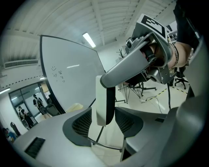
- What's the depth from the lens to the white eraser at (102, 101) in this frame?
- 4.2 inches
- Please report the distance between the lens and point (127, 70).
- 3.3 inches
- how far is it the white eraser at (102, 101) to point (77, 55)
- 27.0 inches
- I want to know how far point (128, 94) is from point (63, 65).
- 79.5 inches
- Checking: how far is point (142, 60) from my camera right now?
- 2.7 inches
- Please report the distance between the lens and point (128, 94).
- 69.5 inches
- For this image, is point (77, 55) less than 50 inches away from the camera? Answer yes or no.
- yes
